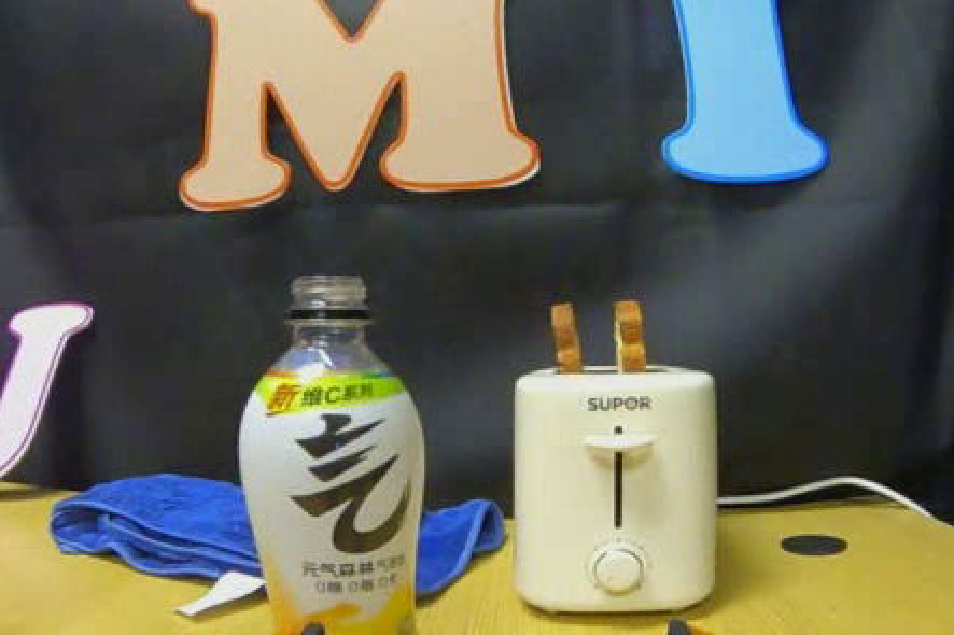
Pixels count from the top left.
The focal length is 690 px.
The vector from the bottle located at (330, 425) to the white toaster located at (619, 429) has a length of 24 cm.
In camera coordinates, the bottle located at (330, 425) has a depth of 22 cm.
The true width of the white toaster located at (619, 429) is 13 cm.
